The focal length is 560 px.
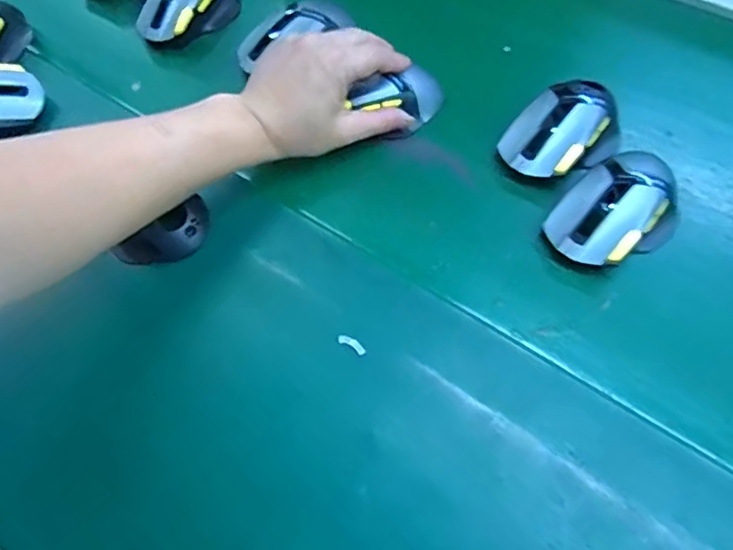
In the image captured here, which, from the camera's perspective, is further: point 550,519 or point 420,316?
point 420,316

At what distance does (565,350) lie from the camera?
385 mm

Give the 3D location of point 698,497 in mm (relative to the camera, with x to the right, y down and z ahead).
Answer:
(199, 133, 338)

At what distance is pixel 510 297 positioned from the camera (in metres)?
0.406

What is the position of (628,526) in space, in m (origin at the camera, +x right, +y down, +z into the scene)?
(0.153, 0.147, 0.329)

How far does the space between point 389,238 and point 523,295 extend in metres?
0.109

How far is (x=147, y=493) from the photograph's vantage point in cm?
36.1

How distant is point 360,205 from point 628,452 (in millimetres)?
257

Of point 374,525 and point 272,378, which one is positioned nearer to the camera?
point 374,525

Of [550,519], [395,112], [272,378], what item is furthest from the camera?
[395,112]

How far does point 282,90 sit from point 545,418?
29.5cm

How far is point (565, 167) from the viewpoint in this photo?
0.434 meters

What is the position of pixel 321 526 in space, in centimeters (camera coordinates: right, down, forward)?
(-2.8, 15.7, 35.2)

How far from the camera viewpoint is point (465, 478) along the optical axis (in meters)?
0.348

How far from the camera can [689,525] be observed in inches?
13.06

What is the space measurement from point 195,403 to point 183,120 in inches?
7.62

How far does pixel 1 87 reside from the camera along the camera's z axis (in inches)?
19.40

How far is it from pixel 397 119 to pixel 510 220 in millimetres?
129

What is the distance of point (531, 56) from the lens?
2.089 ft

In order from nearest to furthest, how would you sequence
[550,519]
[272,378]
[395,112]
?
1. [550,519]
2. [272,378]
3. [395,112]

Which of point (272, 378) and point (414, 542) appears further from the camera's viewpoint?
point (272, 378)

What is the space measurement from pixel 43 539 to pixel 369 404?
210mm

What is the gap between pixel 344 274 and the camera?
0.422 meters
